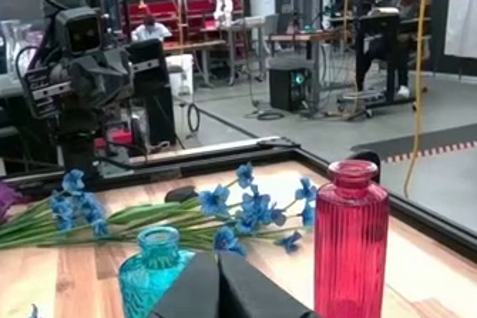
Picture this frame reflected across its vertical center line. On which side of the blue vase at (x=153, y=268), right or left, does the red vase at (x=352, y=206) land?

left

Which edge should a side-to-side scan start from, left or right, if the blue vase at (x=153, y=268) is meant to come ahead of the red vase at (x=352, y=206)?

left

